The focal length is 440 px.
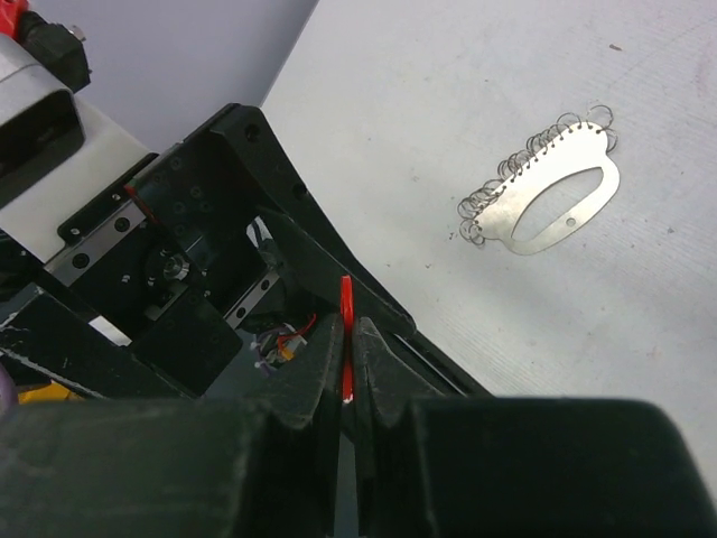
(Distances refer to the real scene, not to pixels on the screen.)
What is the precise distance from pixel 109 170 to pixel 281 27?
59.7 centimetres

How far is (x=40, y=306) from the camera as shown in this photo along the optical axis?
14.3 cm

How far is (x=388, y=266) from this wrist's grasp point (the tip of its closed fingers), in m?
0.380

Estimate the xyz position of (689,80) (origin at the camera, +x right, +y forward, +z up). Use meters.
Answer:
(0.296, 0.387, 0.166)

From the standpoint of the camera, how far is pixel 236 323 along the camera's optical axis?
22.3 centimetres

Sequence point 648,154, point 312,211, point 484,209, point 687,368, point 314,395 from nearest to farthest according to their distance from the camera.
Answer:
1. point 314,395
2. point 312,211
3. point 687,368
4. point 648,154
5. point 484,209

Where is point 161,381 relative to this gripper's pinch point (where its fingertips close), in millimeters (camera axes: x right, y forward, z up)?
(-76, 29, -28)

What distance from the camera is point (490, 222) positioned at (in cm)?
46.7

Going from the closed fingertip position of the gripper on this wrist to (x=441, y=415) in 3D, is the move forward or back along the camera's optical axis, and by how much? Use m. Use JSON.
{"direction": "back", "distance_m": 0.116}

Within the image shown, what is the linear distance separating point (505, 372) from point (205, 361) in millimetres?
333

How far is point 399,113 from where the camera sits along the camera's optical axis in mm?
537

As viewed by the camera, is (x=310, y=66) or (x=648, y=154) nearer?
(x=648, y=154)

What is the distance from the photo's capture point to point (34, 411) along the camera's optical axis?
1.28 inches

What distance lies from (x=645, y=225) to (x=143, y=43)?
1.961 feet

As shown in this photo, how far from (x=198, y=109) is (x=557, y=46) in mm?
483

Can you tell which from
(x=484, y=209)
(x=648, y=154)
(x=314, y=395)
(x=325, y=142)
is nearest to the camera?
(x=314, y=395)

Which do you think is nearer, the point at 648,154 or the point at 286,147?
the point at 648,154

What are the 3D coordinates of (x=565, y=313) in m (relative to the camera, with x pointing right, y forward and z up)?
(0.201, 0.422, -0.044)

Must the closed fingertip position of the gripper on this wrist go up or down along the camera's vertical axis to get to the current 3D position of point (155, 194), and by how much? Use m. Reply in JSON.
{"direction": "up", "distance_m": 0.047}

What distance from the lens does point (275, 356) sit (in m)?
0.590

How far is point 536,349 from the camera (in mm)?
433

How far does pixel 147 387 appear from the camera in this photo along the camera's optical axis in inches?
6.83

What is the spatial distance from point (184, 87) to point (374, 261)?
369mm

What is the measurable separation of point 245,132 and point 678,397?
40.7 cm

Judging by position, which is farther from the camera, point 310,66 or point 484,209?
point 310,66

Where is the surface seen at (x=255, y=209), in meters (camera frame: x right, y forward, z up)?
(-0.046, 0.201, 0.027)

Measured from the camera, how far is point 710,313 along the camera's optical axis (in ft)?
1.197
